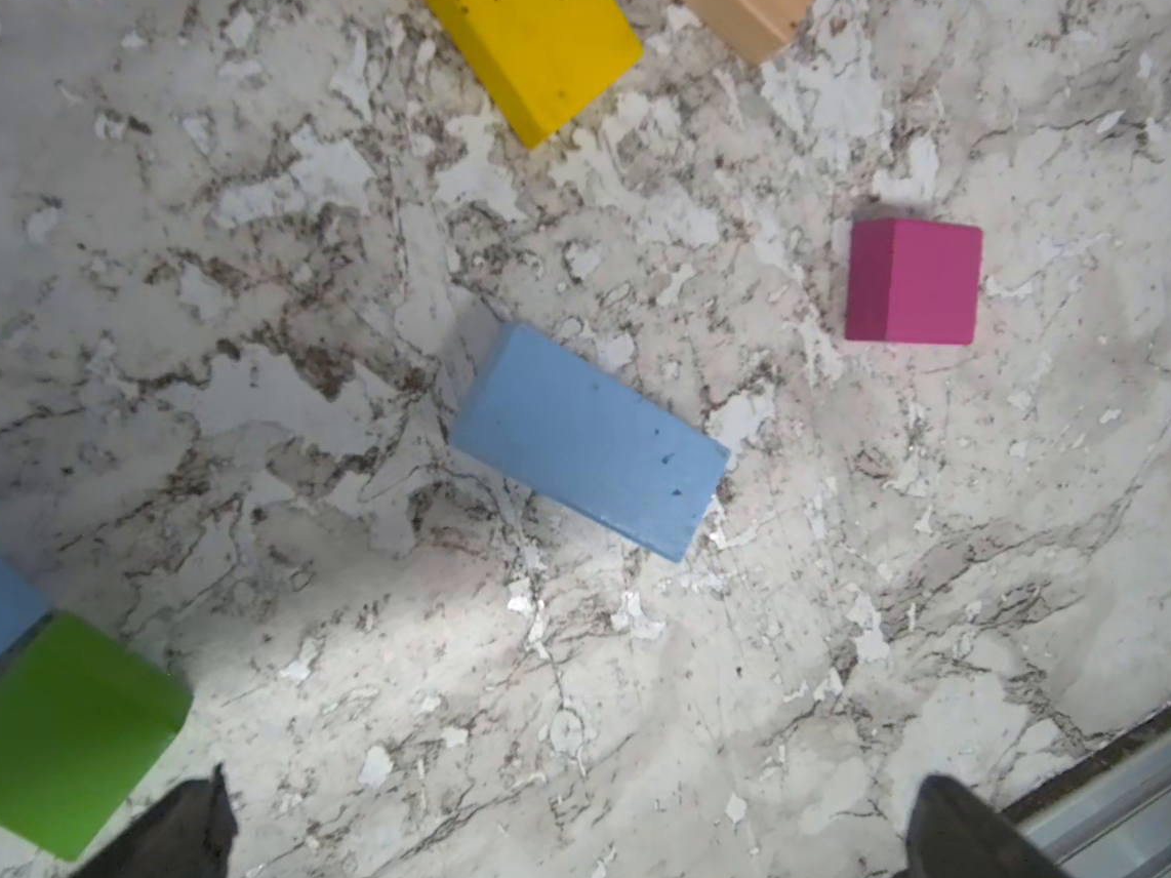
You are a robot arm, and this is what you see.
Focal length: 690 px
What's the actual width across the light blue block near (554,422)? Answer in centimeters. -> Looks like 2.8 centimeters.
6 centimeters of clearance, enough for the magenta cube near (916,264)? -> Yep.
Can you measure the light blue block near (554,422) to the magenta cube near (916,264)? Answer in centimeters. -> Around 10.4 centimeters.
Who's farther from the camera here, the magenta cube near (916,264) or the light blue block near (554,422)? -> The farther one is the magenta cube.
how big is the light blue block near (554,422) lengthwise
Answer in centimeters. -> It measures roughly 6.2 centimeters.
